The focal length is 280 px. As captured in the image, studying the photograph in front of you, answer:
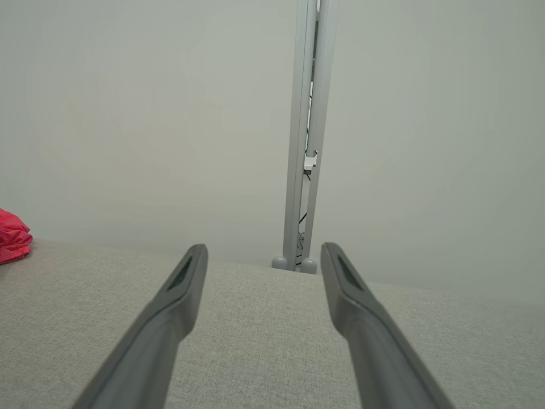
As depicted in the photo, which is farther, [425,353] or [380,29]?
[380,29]

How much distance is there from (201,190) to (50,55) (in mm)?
462

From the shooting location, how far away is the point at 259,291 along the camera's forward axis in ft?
1.137

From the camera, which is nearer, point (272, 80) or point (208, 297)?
point (208, 297)

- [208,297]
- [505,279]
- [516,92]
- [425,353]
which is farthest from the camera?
[505,279]

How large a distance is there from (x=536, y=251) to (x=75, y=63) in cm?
106.3

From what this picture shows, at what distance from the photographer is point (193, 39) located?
559mm

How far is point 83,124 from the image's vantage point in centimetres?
65.0

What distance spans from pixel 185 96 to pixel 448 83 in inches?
20.12

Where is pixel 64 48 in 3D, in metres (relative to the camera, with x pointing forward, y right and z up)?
(0.595, -0.466, 0.350)

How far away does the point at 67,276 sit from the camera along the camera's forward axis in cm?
34.4

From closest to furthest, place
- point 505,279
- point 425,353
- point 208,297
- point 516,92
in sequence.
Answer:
point 425,353 → point 208,297 → point 516,92 → point 505,279

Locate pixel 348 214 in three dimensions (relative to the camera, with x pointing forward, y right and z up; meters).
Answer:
(0.634, 0.166, -0.022)

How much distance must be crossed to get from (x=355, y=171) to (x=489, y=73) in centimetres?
28.3

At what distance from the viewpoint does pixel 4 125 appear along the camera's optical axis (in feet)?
2.226

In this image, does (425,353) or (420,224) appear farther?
(420,224)

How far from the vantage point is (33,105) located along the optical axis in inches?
25.61

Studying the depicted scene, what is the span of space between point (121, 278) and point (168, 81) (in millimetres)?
433

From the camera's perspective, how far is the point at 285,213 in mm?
653

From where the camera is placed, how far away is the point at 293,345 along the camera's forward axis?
262 mm

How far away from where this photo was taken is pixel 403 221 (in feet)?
2.018

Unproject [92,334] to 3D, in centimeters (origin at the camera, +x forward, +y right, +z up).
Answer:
(25.2, -16.7, -12.1)

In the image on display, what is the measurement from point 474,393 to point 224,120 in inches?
22.39
